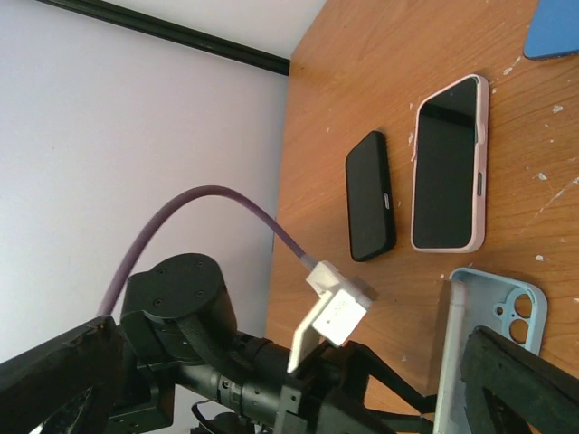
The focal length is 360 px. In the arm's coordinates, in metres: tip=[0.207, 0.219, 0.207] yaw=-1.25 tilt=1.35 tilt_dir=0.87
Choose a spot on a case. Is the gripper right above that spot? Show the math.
Case: at (504, 318)
Spot straight below the gripper: right of the image
Offset right in the image ~ -0.084 m
Offset up in the image ~ 0.038 m
Image right, in the arm's axes = (cos(yaw), sin(yaw)) = (cos(-1.25), sin(-1.25)) = (0.315, -0.949)
Image up, in the arm's axes = (-sin(yaw), cos(yaw)) = (0.949, 0.315)
Move = offset right * image right + offset up * image up = -0.084 * (0.315, -0.949) + 0.038 * (0.949, 0.315) = (0.010, 0.092) m
New position = tip + move = (0.207, 0.219) + (0.010, 0.092) = (0.217, 0.311) m
Length of the move = sqrt(0.010**2 + 0.092**2) = 0.093 m
Lined up (within 0.02 m)? 0.093 >= 0.02, so no
